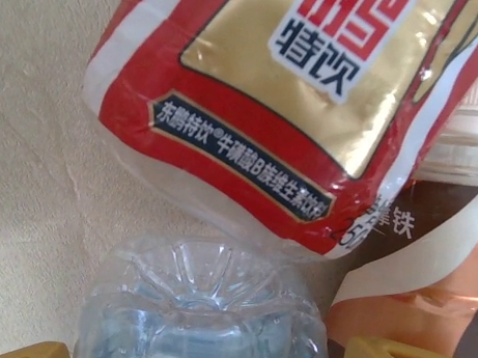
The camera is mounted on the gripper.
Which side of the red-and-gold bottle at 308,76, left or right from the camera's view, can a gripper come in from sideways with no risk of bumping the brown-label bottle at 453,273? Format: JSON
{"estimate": "left"}
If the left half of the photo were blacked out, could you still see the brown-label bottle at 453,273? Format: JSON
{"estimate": "yes"}
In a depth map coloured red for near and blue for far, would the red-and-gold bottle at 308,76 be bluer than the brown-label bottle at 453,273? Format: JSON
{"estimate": "no"}
